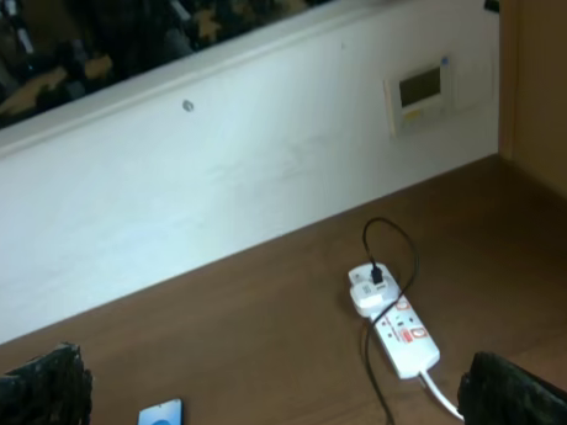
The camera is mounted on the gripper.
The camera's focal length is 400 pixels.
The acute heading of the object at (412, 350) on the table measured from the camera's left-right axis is 73°.
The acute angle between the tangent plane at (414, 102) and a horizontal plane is 90°.
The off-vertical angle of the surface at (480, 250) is 90°.
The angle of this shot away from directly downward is 53°.
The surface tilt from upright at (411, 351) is 88°.
